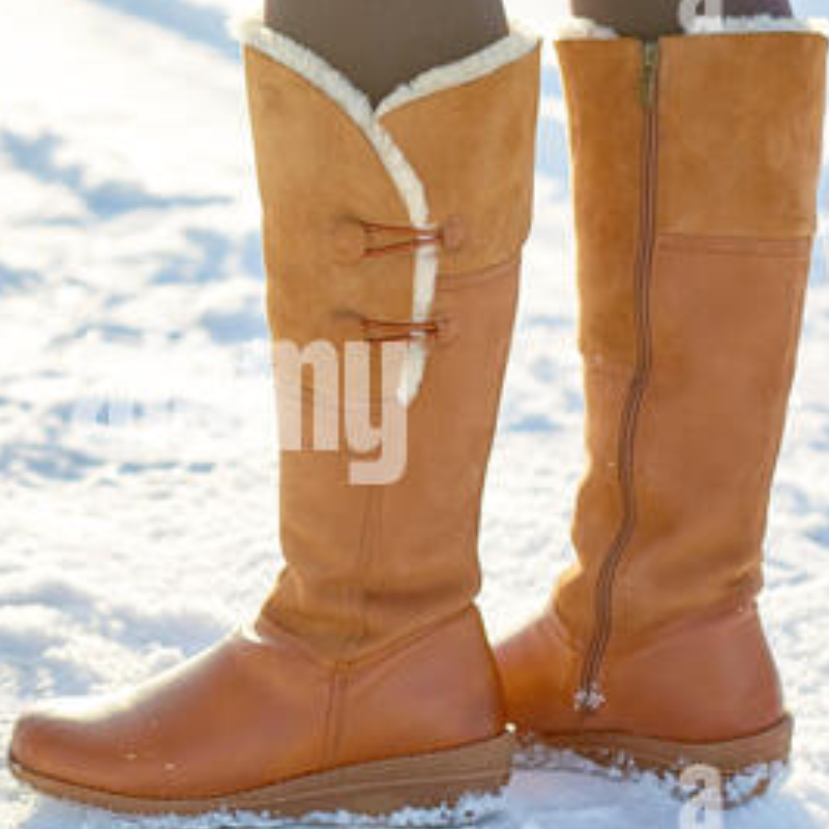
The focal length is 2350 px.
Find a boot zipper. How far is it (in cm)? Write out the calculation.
Pixel: (638, 389)
Edge pixels: (594, 706), (656, 48)
Apparent size = √((656 − 594)² + (706 − 48)²) = 661 px
Physical size ≈ 36.4 cm
Depth = focal length × physical size ÷ apparent size = 2350 × 36.4 ÷ 661 = 129.4 cm
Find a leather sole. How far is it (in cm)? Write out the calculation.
Pixel: (327, 783)
Edge pixels: (17, 777), (507, 771)
Apparent size = √((507 − 17)² + (777 − 771)²) = 490 px
Physical size ≈ 26.0 cm
Depth = focal length × physical size ÷ apparent size = 2350 × 26.0 ÷ 490 = 124.7 cm
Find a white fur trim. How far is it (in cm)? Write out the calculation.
Pixel: (386, 141)
Edge pixels: (259, 20), (417, 392)
Apparent size = √((417 − 259)² + (392 − 20)²) = 404 px
Physical size ≈ 19.9 cm
Depth = focal length × physical size ÷ apparent size = 2350 × 19.9 ÷ 404 = 115.8 cm
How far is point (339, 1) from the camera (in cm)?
115.8
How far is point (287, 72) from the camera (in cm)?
116.4
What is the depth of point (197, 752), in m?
1.248
